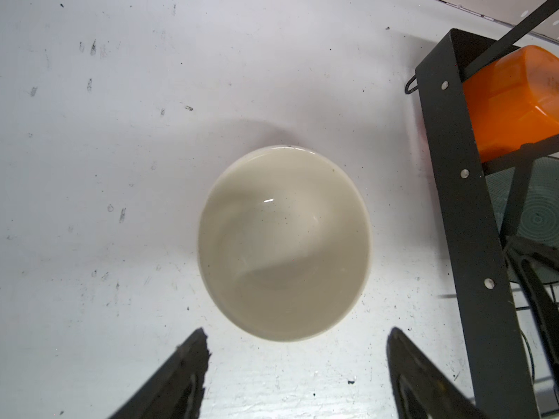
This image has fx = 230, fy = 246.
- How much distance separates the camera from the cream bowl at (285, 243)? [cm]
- 21.4 cm
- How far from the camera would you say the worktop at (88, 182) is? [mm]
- 205 mm
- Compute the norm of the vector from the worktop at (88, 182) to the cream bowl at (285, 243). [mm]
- 170 mm
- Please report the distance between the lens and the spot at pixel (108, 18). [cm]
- 24.0 cm
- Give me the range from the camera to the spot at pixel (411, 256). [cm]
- 24.8 cm
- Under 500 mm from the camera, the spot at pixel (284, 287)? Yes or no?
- yes
